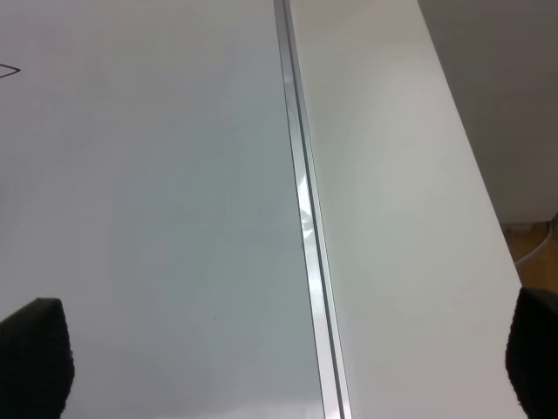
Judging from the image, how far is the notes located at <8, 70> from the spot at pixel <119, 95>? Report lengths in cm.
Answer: 11.2cm
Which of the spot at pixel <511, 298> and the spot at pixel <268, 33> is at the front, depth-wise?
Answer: the spot at pixel <511, 298>
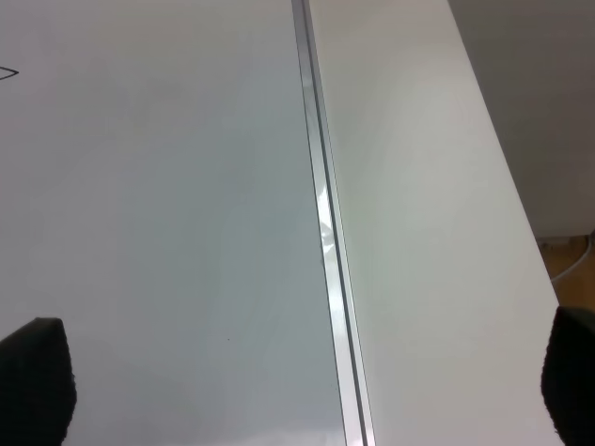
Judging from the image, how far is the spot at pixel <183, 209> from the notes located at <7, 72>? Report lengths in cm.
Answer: 22.4cm
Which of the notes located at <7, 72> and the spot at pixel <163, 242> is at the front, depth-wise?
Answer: the spot at pixel <163, 242>
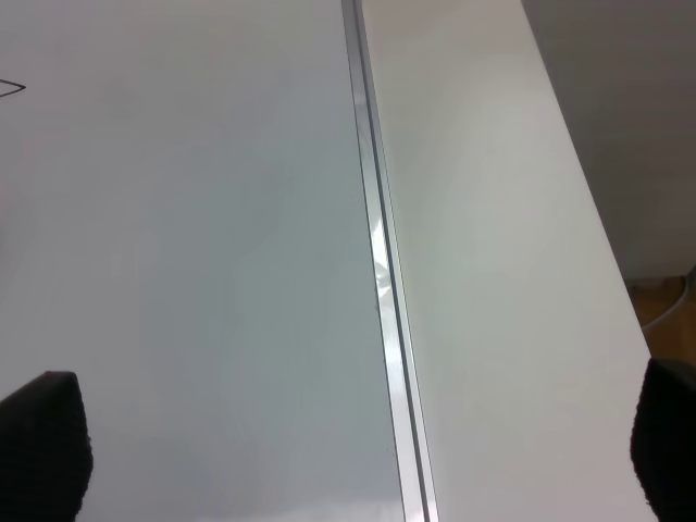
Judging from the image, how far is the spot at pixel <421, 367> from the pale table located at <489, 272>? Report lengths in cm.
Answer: 9.1cm
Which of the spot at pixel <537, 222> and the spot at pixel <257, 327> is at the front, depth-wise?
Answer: the spot at pixel <257, 327>
